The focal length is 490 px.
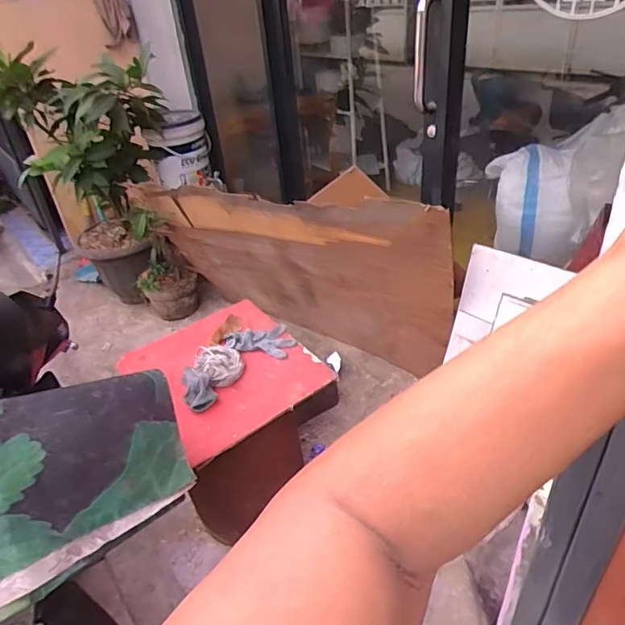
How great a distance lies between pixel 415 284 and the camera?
1.584 m

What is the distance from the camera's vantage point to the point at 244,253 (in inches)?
71.94

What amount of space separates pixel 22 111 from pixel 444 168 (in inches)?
66.42

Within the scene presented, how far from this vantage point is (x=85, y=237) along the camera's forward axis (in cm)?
208.0

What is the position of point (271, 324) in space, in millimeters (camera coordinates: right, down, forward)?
(-110, 33, 1296)

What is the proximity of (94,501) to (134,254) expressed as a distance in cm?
141.5

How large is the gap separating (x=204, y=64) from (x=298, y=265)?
1.172m

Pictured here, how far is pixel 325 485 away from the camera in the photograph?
0.259 m

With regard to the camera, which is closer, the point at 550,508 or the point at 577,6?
the point at 550,508

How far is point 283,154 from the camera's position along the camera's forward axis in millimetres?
2019

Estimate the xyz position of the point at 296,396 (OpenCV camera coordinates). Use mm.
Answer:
(-36, 195, 1130)

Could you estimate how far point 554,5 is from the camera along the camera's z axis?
3.437 feet

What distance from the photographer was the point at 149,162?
7.461ft

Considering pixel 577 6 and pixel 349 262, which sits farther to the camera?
pixel 349 262

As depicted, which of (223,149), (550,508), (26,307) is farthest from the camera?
(223,149)

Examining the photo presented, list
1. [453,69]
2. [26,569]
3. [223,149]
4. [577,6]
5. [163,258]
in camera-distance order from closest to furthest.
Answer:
[26,569]
[577,6]
[453,69]
[163,258]
[223,149]

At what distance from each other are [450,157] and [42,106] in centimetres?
164.3

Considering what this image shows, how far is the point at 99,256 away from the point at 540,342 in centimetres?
200.5

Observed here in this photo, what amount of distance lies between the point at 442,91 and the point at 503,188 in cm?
62.0

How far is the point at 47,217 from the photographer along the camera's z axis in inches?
94.24

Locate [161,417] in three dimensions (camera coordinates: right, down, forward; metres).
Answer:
(-0.270, 0.188, 0.872)

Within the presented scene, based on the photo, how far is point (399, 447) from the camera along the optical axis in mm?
249

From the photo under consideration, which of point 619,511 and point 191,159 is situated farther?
point 191,159
